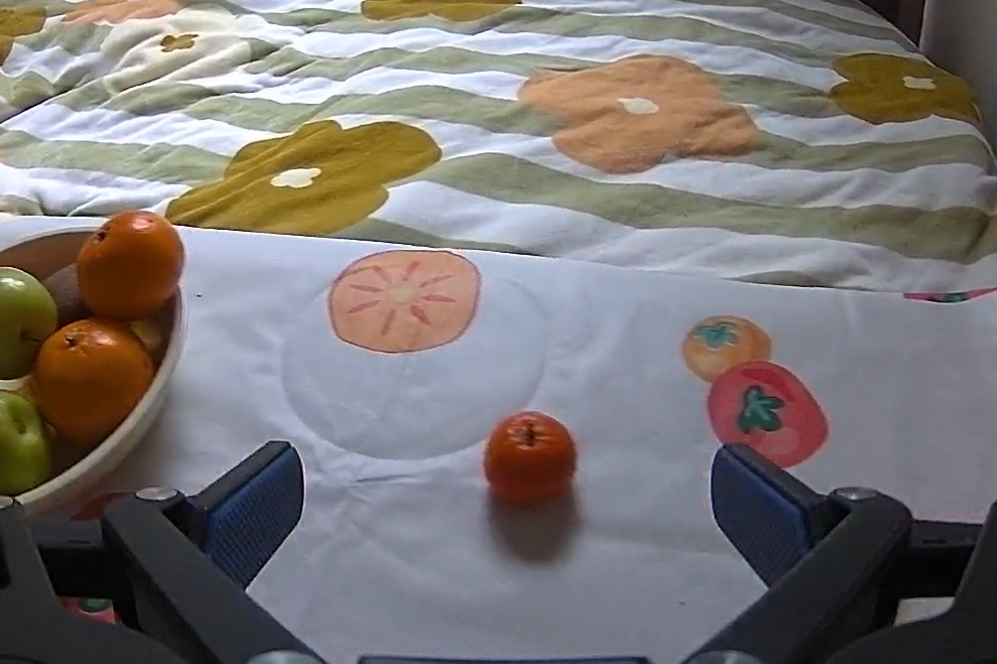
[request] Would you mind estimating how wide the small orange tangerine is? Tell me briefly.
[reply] 3.7 centimetres wide.
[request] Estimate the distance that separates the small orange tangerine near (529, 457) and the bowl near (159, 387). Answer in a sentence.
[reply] That's roughly 16.4 centimetres.
